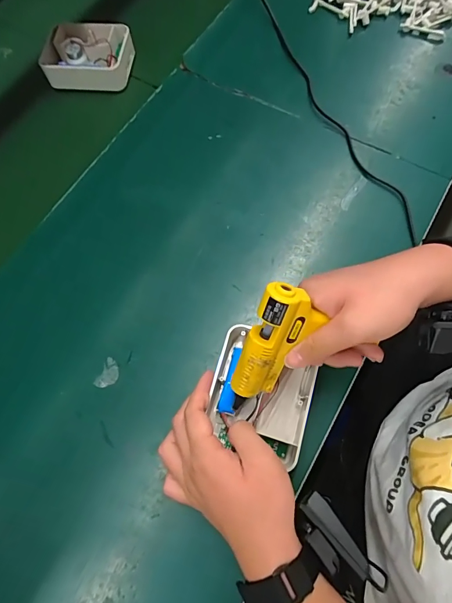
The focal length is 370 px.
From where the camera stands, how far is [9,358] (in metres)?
0.462

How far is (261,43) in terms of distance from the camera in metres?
0.597

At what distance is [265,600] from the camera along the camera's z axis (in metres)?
0.286

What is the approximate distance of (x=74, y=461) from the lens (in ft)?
1.388

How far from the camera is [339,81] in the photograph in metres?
0.556

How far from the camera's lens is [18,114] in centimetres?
70.9

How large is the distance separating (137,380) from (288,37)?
0.575 meters

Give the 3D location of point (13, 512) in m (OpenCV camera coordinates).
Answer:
(-0.235, 0.233, 0.413)

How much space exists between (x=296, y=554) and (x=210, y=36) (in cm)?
69.0

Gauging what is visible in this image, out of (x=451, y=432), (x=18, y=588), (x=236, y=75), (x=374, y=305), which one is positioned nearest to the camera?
(x=374, y=305)

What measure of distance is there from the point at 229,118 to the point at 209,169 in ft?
0.314

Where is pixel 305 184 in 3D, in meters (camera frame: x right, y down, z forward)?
(0.109, -0.159, 0.509)

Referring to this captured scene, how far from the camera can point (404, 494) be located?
36.8 centimetres

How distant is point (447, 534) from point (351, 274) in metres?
0.209

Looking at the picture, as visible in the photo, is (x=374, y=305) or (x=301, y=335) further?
(x=301, y=335)

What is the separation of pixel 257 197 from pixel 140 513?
1.295 feet

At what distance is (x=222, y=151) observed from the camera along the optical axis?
53.1 centimetres

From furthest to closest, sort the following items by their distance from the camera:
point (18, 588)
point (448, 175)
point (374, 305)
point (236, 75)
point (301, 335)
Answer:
point (236, 75) → point (448, 175) → point (18, 588) → point (301, 335) → point (374, 305)

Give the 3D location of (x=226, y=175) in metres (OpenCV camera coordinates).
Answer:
(0.001, -0.175, 0.519)

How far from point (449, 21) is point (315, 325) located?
23.65 inches

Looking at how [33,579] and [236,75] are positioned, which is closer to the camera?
[33,579]

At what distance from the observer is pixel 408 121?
0.531 m

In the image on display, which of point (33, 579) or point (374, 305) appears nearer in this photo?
point (374, 305)
